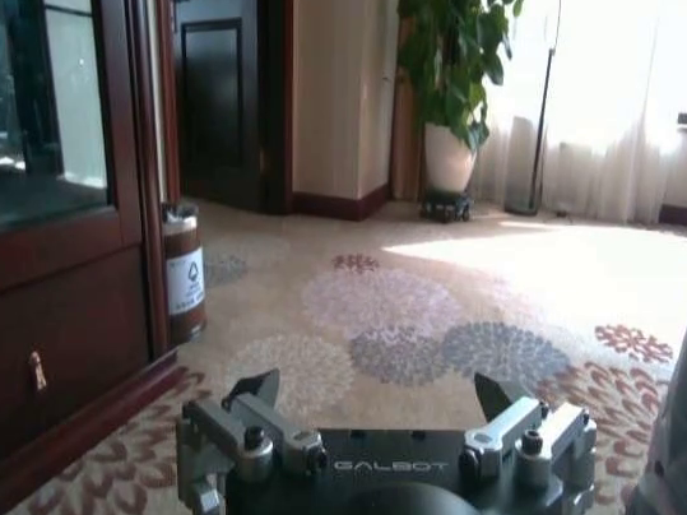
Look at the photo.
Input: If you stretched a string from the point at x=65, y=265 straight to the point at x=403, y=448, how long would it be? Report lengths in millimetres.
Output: 809 millimetres.
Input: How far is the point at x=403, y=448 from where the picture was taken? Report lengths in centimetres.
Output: 13.1 centimetres.
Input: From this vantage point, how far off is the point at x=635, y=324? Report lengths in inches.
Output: 53.5 inches.
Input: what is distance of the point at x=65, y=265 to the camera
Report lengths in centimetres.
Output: 75.2 centimetres.
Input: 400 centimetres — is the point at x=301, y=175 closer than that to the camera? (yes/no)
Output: Yes.
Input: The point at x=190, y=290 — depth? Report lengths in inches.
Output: 45.1 inches.
